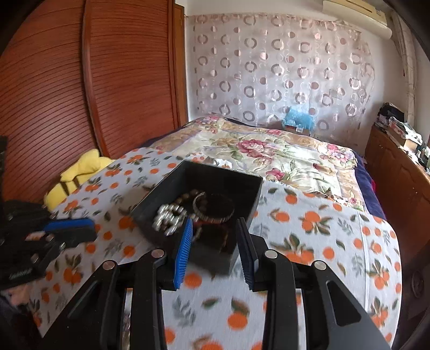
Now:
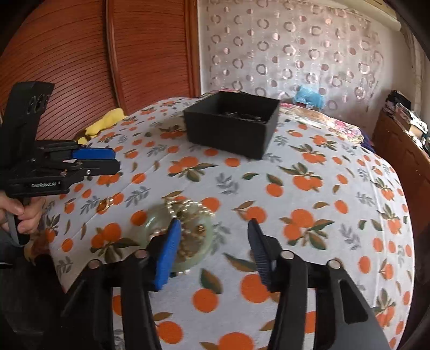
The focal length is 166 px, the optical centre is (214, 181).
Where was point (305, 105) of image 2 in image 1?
[295, 128]
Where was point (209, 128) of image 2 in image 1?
[162, 240]
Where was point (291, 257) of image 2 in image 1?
on the gripper
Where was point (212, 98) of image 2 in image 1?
[173, 176]
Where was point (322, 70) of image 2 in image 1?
[311, 89]
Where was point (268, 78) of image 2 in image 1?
[256, 101]
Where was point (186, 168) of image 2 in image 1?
hidden
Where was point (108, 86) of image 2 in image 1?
[86, 121]
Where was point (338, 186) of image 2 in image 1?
hidden
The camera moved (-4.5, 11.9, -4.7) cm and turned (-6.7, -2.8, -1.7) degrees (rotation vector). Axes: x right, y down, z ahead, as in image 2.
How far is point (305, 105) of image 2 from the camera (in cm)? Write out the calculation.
Same point in image 1: (295, 128)
Lens distortion: too large to triangulate
Depth ≈ 151.7 cm
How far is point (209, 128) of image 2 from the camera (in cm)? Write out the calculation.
Same point in image 1: (162, 240)
Lens distortion: too large to triangulate
Depth ≈ 22.9 cm
